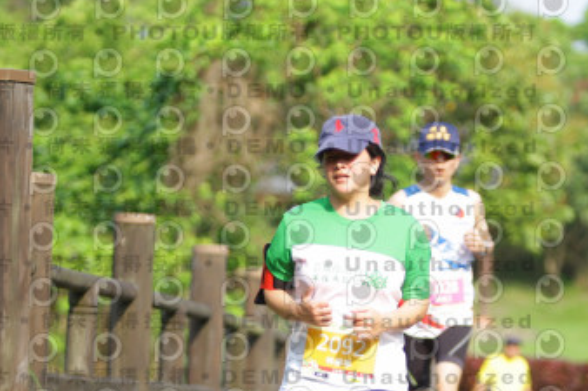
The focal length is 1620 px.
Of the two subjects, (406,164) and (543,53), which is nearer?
(406,164)

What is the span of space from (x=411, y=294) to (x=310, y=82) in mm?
19190

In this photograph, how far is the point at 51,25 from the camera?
32.1m

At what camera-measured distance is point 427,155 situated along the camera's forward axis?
836cm

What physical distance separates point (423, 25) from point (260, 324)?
1336 centimetres

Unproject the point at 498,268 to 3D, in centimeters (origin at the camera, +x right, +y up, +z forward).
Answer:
(133, -47, 1046)

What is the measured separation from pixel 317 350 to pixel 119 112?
16.4m

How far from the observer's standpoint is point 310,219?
17.5 ft

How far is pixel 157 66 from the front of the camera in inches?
885

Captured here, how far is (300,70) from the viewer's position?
23104 mm

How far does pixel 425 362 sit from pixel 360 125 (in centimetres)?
356

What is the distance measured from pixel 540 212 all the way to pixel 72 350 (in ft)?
77.6

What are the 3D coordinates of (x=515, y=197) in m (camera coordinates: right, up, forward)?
(3.79, -0.03, 27.58)

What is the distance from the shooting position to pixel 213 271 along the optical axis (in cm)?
1011

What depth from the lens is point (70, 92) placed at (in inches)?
817

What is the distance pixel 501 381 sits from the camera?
1724 cm

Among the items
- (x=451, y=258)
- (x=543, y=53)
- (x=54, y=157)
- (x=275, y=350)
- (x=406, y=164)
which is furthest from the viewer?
(x=543, y=53)

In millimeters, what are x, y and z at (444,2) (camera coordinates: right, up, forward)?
(2351, 3016, 25335)

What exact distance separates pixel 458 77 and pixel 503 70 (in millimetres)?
3916

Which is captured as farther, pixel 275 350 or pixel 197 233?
pixel 197 233

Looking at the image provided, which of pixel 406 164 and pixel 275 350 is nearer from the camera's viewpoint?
pixel 275 350

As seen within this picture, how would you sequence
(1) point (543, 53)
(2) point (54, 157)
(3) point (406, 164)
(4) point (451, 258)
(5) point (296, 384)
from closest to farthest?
1. (5) point (296, 384)
2. (4) point (451, 258)
3. (2) point (54, 157)
4. (3) point (406, 164)
5. (1) point (543, 53)

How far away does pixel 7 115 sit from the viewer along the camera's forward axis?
20.8 ft
